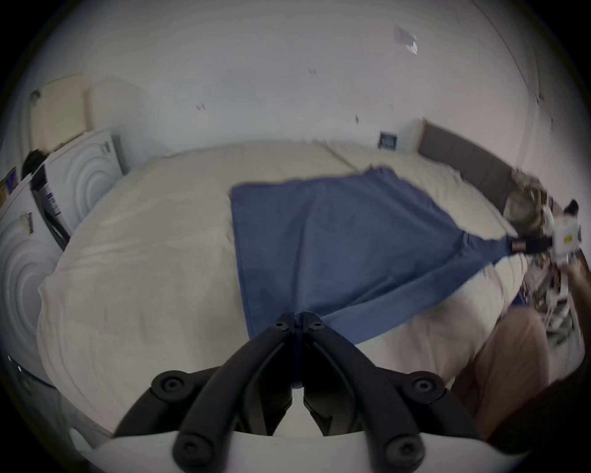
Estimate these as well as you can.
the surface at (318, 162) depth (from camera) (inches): 25.4
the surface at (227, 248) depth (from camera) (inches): 11.9
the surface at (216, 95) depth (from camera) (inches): 27.9
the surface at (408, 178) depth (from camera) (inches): 24.4
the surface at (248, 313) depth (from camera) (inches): 8.7
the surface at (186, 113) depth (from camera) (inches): 28.7
